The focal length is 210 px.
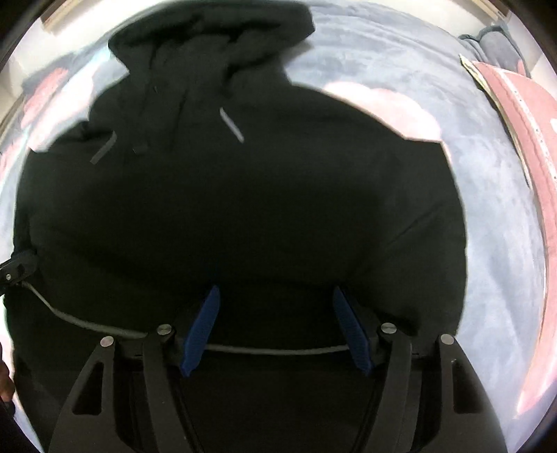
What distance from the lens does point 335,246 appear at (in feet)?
0.467

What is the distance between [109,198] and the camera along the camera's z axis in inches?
5.75

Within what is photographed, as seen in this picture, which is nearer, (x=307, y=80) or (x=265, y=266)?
(x=265, y=266)

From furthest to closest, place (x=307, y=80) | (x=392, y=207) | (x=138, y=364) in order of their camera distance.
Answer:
(x=307, y=80) > (x=392, y=207) > (x=138, y=364)

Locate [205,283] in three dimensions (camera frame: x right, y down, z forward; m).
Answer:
(-0.050, 0.035, 0.137)

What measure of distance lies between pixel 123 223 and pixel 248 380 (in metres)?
0.156

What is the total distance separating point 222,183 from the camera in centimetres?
14.9

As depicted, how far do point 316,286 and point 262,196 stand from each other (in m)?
0.072

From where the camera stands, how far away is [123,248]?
14.1 centimetres

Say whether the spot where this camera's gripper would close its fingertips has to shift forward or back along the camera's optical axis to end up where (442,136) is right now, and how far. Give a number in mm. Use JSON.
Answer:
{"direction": "forward", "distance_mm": 66}

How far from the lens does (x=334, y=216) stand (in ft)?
0.474

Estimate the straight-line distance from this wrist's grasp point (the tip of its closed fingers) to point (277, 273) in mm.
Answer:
14

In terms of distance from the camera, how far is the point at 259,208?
14.8 cm

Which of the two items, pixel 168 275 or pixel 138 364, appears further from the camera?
pixel 168 275

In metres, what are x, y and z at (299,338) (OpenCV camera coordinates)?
(0.014, 0.071, 0.129)

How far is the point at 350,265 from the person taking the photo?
0.139m

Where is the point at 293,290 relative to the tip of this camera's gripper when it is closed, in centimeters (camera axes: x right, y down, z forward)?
(0.9, 0.2, 0.8)

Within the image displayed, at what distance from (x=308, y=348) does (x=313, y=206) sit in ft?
0.324

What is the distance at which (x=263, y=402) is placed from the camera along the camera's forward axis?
0.113 meters

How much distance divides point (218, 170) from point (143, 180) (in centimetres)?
7.1

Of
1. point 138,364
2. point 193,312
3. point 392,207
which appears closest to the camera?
point 138,364

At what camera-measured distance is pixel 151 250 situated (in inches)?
5.58

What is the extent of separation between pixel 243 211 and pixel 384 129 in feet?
0.453

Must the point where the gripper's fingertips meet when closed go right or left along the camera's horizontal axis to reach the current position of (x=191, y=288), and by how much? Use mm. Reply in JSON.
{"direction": "left", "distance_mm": 61}

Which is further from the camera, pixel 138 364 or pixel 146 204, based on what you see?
pixel 146 204

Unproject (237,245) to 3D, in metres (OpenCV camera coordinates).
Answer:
(-0.028, 0.009, 0.144)

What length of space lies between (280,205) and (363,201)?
0.193ft
